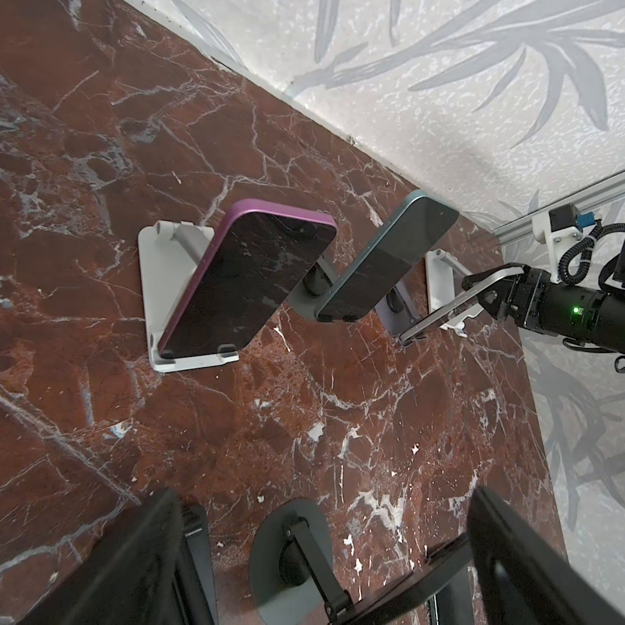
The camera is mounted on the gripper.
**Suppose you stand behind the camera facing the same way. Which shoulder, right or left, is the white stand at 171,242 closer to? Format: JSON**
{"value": "left"}

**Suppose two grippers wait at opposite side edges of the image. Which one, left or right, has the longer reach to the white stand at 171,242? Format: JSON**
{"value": "right"}

